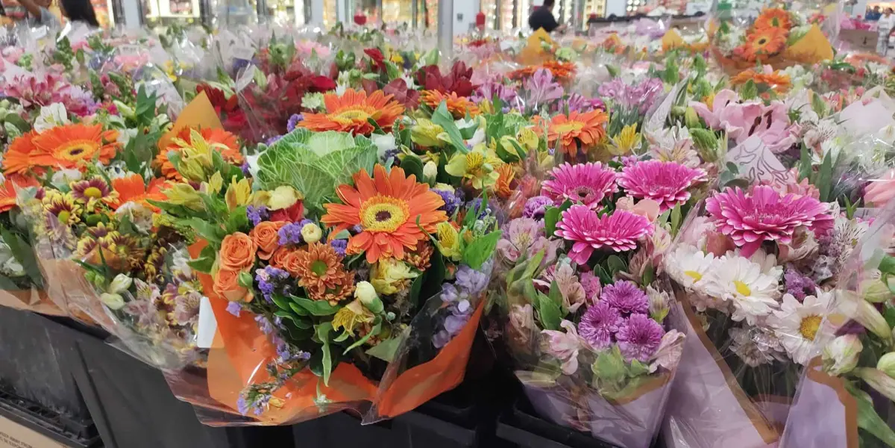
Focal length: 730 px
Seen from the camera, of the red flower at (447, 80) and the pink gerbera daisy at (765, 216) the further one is the red flower.
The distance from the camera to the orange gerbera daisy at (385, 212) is 60 centimeters.
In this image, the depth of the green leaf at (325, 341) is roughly 58 centimeters.
